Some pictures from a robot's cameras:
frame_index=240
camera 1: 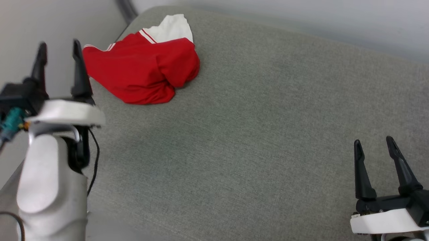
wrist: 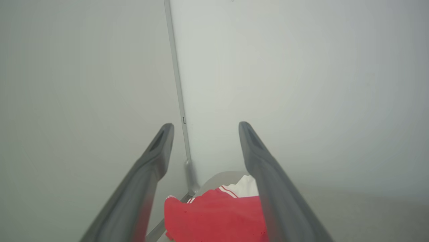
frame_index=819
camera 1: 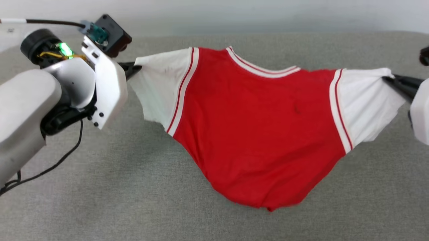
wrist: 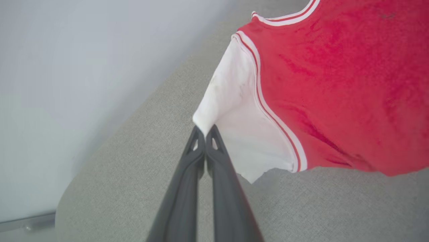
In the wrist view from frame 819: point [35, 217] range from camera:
55.2 cm
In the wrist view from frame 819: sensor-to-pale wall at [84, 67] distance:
38.3 cm
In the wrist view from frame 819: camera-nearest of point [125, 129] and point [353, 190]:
Point [353, 190]
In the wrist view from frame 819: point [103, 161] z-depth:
35.8 cm
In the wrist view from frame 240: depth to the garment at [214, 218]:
27.7 cm
